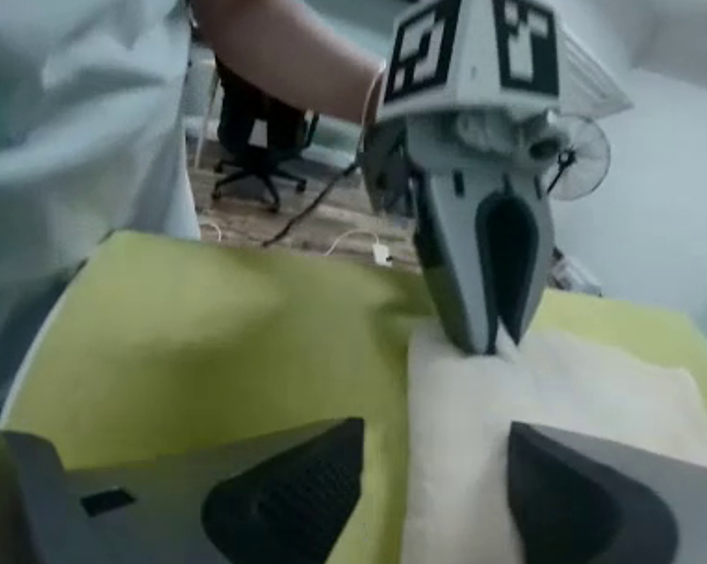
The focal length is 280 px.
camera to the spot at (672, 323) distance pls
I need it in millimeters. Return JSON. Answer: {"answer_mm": 370}
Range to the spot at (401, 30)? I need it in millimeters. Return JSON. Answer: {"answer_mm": 121}
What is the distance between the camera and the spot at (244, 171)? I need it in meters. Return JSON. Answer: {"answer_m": 1.767}
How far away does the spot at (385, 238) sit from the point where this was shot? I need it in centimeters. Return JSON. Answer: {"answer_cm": 189.6}
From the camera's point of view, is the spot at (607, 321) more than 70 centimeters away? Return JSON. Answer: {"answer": false}
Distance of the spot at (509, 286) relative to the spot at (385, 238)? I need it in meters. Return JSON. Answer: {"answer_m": 1.768}
